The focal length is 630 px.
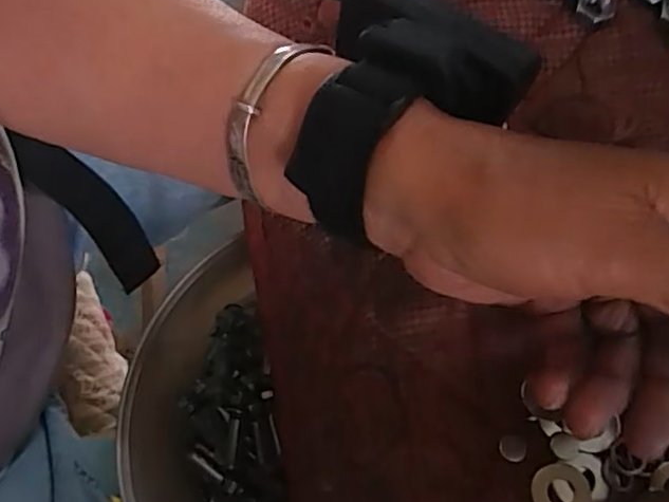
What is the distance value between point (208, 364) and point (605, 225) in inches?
15.85

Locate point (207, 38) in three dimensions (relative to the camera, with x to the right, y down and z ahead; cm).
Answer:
(-4.3, -7.3, 21.9)

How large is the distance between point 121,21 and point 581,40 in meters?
0.19

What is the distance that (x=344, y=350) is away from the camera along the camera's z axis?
0.28 metres

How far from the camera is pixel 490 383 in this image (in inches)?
9.78

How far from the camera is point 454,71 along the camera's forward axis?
200mm

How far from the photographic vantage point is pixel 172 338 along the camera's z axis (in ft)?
1.50

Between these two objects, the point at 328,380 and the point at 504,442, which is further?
the point at 328,380

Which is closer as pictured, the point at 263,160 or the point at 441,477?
the point at 263,160

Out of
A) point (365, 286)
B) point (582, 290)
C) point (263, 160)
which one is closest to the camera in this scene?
point (582, 290)

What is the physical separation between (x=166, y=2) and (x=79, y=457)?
29.2cm

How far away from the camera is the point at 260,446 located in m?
0.48

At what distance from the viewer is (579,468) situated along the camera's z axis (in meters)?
0.24

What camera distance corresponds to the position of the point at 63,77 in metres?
0.23

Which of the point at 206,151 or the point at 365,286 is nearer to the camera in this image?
the point at 206,151

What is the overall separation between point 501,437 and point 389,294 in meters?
0.07

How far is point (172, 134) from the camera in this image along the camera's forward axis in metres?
0.23

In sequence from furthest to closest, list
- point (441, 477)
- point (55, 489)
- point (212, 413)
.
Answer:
point (212, 413)
point (55, 489)
point (441, 477)

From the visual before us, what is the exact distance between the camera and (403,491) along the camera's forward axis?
0.24 metres

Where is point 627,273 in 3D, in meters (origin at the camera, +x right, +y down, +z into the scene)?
(0.080, 0.006, 0.170)

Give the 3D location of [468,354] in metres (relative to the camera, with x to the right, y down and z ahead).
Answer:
(0.054, 0.042, 0.251)

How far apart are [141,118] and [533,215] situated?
0.14 meters
